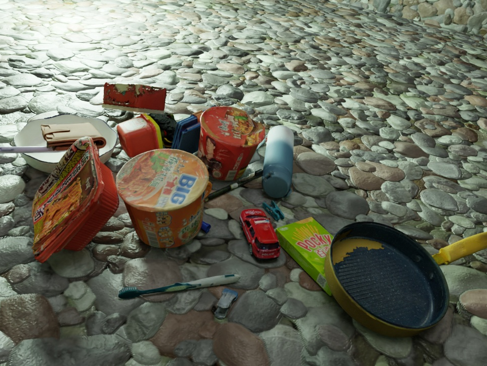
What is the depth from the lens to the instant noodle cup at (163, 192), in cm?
79.2
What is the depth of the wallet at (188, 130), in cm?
102.5
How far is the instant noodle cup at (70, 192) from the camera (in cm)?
76.0
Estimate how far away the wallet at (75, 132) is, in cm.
91.4
